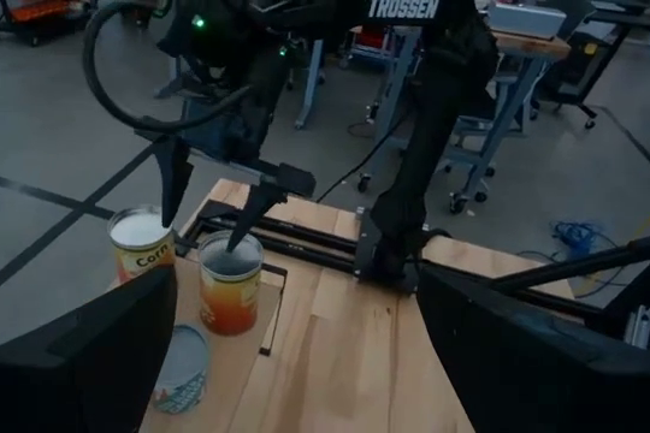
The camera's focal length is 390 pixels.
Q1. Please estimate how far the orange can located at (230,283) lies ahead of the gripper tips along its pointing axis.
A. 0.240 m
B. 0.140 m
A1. A.

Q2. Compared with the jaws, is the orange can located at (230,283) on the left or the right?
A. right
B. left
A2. B.

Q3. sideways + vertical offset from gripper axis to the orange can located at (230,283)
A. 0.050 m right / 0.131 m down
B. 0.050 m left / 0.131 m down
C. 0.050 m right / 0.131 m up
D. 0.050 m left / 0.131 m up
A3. B.

